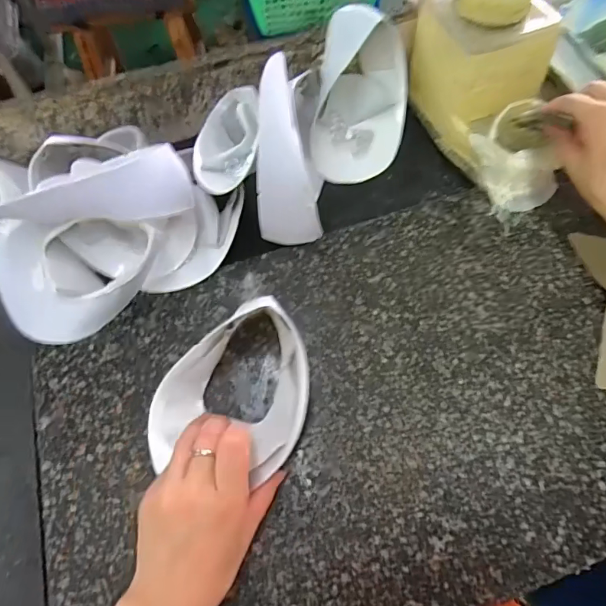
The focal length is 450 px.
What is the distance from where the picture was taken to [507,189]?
1.535ft

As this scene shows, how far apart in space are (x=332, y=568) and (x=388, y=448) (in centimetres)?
10.1

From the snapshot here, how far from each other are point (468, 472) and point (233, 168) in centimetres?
34.6

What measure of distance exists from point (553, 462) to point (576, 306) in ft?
0.49

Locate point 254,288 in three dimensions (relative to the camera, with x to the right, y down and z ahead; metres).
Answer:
(-0.049, -0.014, 0.446)

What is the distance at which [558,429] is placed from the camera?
38.0 cm

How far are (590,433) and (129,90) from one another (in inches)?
21.39

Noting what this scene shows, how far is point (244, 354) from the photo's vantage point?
419 mm

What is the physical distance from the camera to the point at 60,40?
1.52 m

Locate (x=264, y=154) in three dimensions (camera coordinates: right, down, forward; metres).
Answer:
(-0.033, -0.127, 0.382)

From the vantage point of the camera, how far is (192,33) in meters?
1.12

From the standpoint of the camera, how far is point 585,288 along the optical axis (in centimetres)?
43.2

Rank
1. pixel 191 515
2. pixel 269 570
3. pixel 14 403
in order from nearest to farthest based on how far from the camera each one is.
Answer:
1. pixel 191 515
2. pixel 269 570
3. pixel 14 403

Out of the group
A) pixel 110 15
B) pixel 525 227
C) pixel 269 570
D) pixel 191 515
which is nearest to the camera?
pixel 191 515

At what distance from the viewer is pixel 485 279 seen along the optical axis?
44.2cm

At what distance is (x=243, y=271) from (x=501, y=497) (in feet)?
1.00

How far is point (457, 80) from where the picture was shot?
0.45m

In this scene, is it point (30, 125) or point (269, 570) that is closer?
point (269, 570)

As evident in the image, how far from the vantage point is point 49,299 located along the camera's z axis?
0.41 m

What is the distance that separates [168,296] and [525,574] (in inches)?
15.11

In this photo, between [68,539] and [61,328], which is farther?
[61,328]

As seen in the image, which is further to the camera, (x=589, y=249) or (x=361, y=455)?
(x=589, y=249)

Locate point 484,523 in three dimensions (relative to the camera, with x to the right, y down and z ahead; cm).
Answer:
(14.3, 17.4, 35.4)
